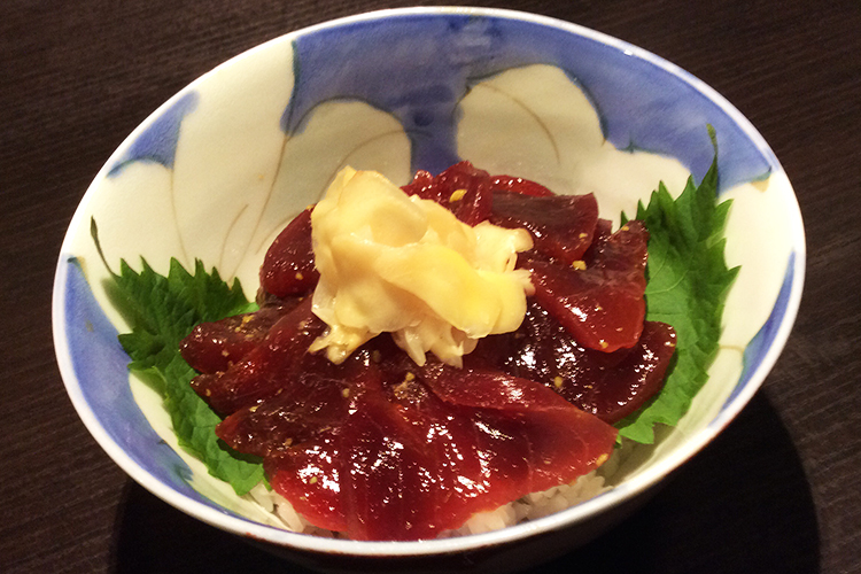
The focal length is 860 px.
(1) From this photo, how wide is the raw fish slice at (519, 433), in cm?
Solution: ~3.9 centimetres.
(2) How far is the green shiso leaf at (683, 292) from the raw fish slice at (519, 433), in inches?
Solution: ~2.2 inches.
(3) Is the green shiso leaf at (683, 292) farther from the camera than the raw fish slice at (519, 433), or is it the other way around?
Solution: The green shiso leaf.
